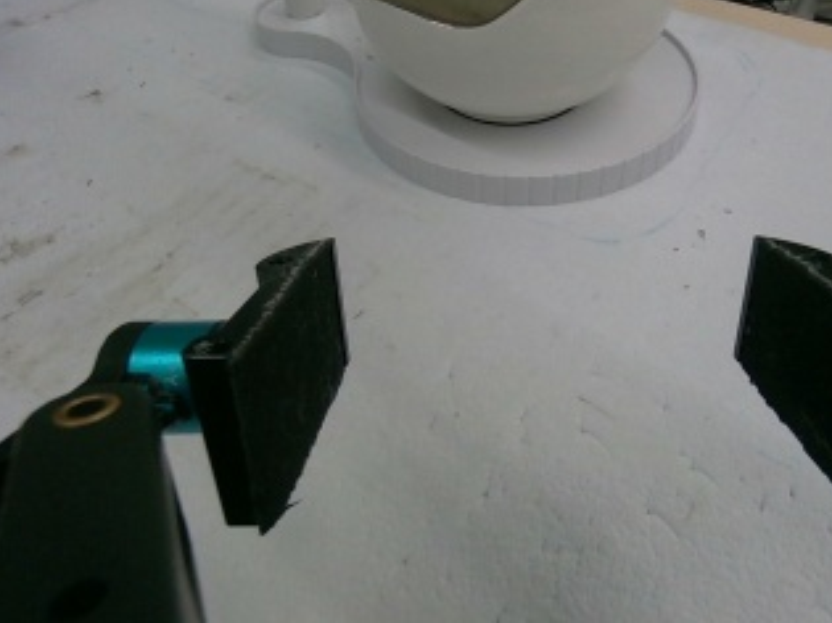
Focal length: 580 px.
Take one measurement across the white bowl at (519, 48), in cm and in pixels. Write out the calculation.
Actual size ≈ 10.6 cm
Opposite edges: (376, 56), (640, 56)
Size in the image = 640 - 376 = 264 px
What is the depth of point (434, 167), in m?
0.241
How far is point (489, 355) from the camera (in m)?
0.193
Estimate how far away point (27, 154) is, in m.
0.271
